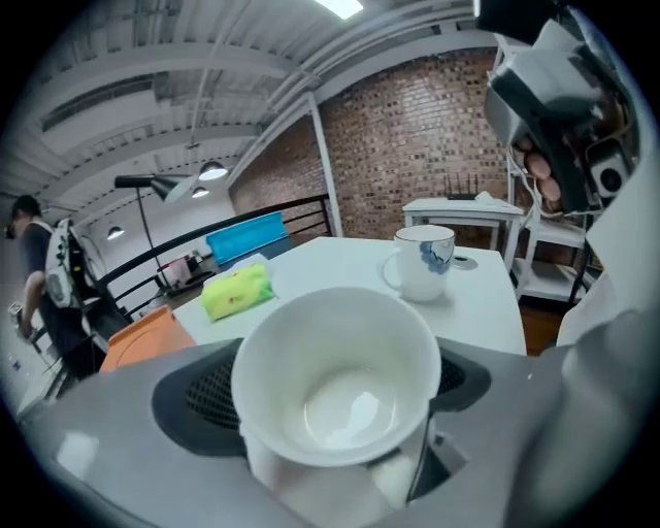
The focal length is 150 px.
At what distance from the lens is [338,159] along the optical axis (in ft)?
6.690

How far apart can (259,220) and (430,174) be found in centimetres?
177.8

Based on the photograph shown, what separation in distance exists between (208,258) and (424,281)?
3.917ft

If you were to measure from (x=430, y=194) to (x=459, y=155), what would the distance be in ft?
1.742

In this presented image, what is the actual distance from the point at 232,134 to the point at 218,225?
8.928 ft

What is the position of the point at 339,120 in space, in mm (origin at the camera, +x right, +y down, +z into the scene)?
(126, -1993, 1718)

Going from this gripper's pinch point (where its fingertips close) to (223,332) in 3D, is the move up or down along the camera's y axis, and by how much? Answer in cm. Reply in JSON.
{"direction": "down", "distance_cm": 6.2}

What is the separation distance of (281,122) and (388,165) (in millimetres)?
2304

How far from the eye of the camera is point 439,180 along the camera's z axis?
138.2 cm

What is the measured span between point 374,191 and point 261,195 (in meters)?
3.278

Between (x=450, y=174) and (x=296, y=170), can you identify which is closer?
(x=450, y=174)

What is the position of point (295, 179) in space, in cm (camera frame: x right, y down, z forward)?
(-69.2, -164.4, 282.1)

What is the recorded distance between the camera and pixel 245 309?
270 millimetres

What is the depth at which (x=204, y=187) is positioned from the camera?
4006mm

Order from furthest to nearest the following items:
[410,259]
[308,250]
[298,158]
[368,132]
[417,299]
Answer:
[298,158] → [368,132] → [308,250] → [417,299] → [410,259]

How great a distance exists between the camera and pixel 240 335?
0.208 meters

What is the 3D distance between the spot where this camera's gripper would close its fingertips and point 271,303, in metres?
0.203

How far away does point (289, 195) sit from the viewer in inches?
123.64

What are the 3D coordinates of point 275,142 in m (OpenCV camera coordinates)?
(-1.145, -2.526, 2.693)

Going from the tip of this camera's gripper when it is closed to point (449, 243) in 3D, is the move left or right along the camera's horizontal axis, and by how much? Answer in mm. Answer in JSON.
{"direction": "right", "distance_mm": 126}

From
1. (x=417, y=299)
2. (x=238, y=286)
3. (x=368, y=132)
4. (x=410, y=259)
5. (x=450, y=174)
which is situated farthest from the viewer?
(x=368, y=132)

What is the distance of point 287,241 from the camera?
2.422 feet

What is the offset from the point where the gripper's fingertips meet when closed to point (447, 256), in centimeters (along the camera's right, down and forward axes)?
(12.8, -6.2, 4.8)

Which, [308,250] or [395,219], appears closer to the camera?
[308,250]

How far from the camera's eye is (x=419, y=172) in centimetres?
148.6

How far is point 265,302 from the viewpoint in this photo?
0.920 feet

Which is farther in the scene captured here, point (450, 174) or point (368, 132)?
point (368, 132)
